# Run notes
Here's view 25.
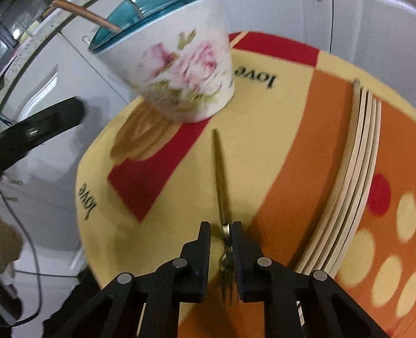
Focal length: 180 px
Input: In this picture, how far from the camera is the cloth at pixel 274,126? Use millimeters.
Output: Looks like 149 mm.
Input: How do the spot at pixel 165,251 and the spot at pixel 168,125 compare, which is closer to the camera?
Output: Going with the spot at pixel 165,251.
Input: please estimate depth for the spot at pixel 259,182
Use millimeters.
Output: About 133 mm from the camera.
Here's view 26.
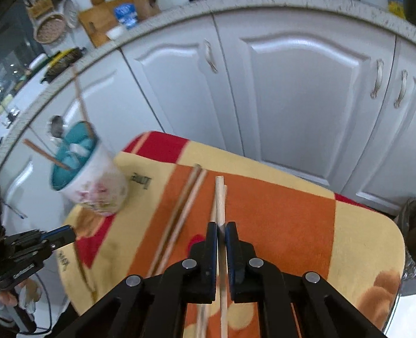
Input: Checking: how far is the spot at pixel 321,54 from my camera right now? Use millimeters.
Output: The spot at pixel 321,54 sits about 289 mm away.
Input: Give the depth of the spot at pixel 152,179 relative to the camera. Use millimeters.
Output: Close to 317 mm.
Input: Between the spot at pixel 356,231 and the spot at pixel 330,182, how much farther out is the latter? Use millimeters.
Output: Depth difference is 430 mm.
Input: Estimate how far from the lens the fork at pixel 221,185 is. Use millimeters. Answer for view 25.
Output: I'd say 142 mm.
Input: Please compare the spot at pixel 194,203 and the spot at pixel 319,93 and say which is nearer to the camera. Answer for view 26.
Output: The spot at pixel 194,203 is the nearer one.
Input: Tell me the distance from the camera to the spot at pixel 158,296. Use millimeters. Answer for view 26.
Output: The spot at pixel 158,296 sits about 55 mm away.
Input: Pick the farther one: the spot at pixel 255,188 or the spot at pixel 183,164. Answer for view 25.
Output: It's the spot at pixel 183,164.
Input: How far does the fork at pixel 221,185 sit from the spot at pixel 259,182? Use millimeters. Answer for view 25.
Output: approx 30 mm
